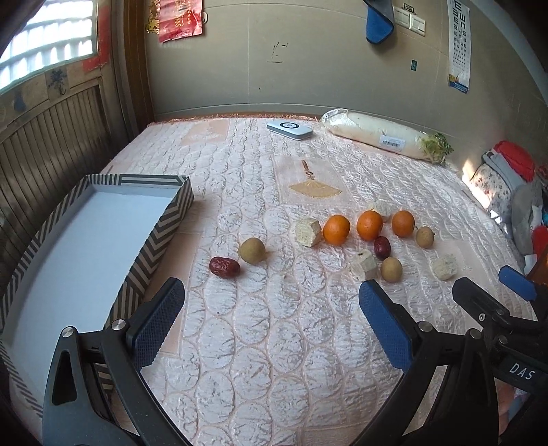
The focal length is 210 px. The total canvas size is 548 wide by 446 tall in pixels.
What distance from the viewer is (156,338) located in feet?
0.236

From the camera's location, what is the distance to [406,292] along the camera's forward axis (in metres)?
0.178

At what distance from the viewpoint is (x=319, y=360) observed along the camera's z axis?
138 millimetres

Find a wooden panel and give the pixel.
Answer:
(48, 137)

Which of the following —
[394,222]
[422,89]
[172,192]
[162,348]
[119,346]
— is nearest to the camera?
[119,346]

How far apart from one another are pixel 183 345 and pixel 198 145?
1.182 feet

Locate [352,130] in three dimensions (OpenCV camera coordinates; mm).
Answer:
(178, -203, 403)

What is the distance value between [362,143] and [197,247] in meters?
0.414

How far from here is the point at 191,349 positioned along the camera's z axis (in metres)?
0.139

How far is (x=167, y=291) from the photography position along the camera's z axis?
0.091 metres

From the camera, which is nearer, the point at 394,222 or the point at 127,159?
the point at 394,222

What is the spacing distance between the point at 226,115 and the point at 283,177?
36.5 cm

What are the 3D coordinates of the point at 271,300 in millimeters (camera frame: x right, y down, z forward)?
(1, 66, 176)

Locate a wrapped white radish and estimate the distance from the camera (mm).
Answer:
[380, 134], 382 mm

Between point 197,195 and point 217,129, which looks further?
point 217,129

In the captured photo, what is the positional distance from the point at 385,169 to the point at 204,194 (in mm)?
324

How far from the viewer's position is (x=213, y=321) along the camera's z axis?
158 millimetres

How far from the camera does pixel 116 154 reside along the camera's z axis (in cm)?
51.5

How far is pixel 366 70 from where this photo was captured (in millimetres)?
568

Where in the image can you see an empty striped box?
(86,240)
